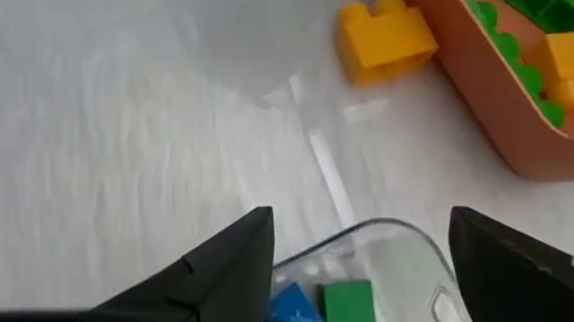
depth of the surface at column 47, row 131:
29.5 cm
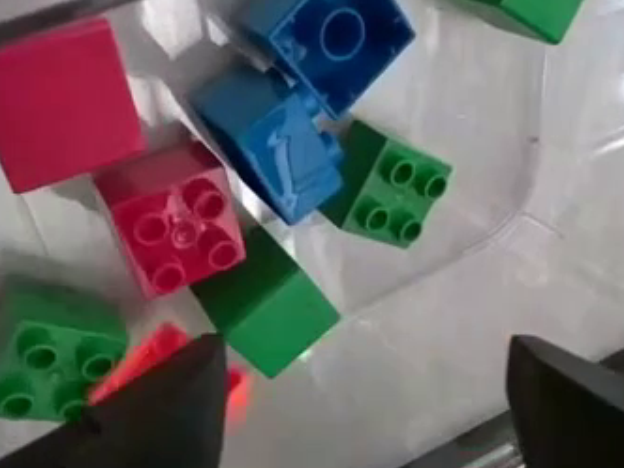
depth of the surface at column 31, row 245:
17.1 cm
